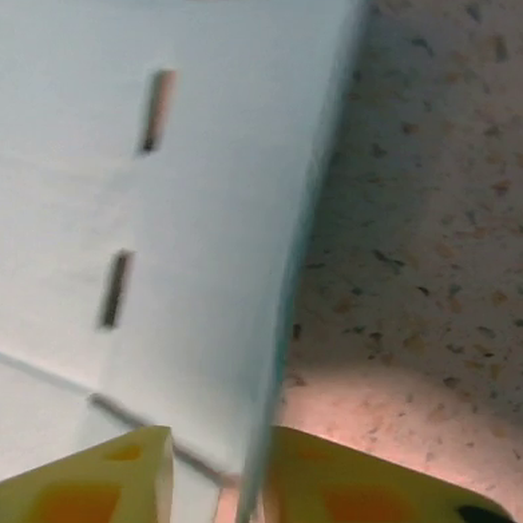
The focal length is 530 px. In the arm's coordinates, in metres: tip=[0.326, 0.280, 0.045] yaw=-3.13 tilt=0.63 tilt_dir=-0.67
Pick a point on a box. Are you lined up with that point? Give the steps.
Box: at (241, 186)
Going straight down, the gripper lands at: (284, 399)
Offset right in the image ≈ -0.008 m
Offset up in the image ≈ 0.048 m
Image right, in the arm's axes = (cos(yaw), sin(yaw)) = (cos(-3.13), sin(-3.13)) = (-1.000, -0.012)
Image up, in the arm's axes = (-sin(yaw), cos(yaw)) = (0.012, -1.000)
Move = offset right × image right + offset up × image up = -0.008 × (-1.000, -0.012) + 0.048 × (0.012, -1.000) = (0.009, -0.048) m
New position = tip + move = (0.326, 0.280) + (0.009, -0.048) = (0.335, 0.232) m
Length of the move = √(0.009² + (-0.048)²) = 0.049 m
Lined up (within 0.02 m)? 0.049 ≥ 0.02, so no
